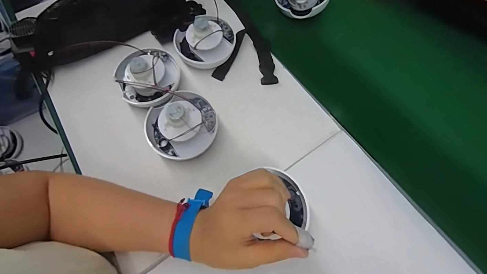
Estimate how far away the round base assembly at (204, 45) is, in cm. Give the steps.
Opposite edges: (172, 42), (235, 42)
True size ≈ 11.2 cm
Size in pixels = 235 - 172 = 63 px
Focal length ≈ 270 px
Distance = focal length * true size / size in pixels = 270 * 11.2 / 63 = 48.0 cm
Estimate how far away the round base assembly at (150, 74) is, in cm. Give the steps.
Opposite edges: (113, 78), (180, 78)
True size ≈ 11.0 cm
Size in pixels = 180 - 113 = 67 px
Distance = focal length * true size / size in pixels = 270 * 11.0 / 67 = 44.3 cm
